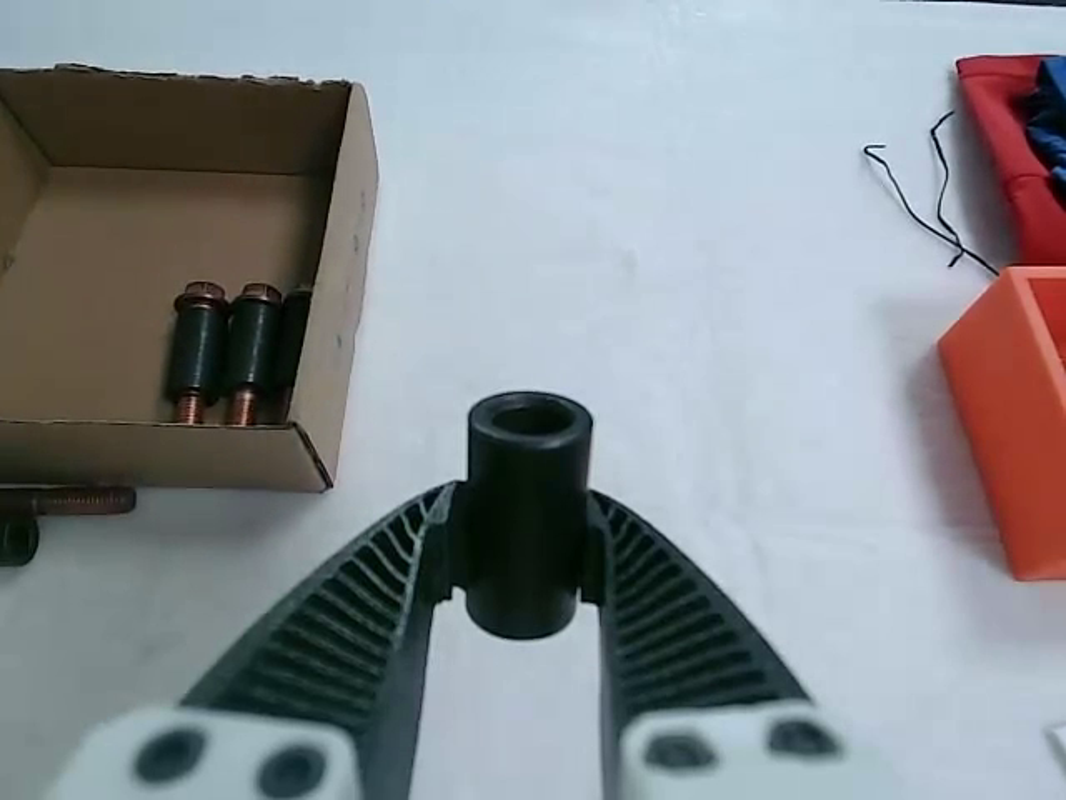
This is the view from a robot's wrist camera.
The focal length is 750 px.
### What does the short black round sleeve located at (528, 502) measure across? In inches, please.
Something like 0.8 inches.

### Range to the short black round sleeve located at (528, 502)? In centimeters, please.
Around 12.2 centimeters.

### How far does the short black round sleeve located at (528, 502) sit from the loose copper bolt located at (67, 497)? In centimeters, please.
roughly 21.1 centimeters

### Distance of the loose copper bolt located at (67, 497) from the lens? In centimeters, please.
I'd say 25.7 centimeters.

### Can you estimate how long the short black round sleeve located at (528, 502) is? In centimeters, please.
I'd say 4.5 centimeters.

